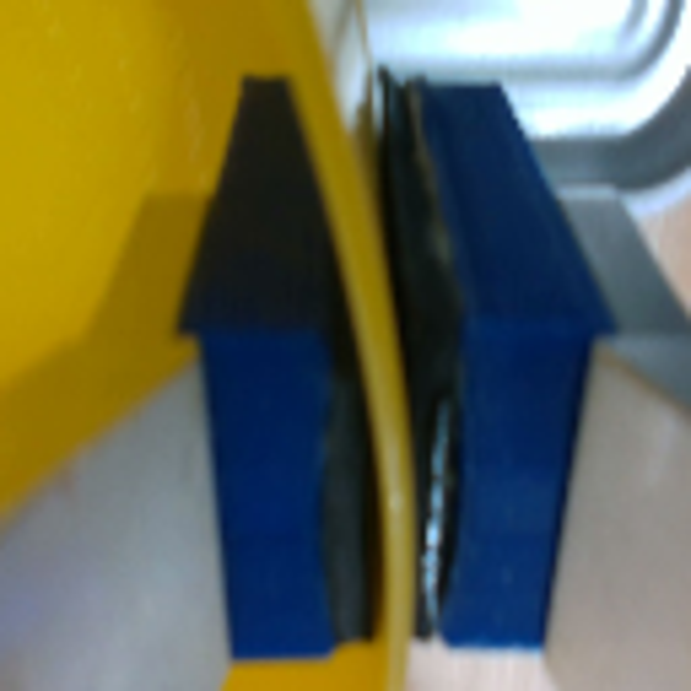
The depth of the spot at [655, 99] is 148 millimeters.
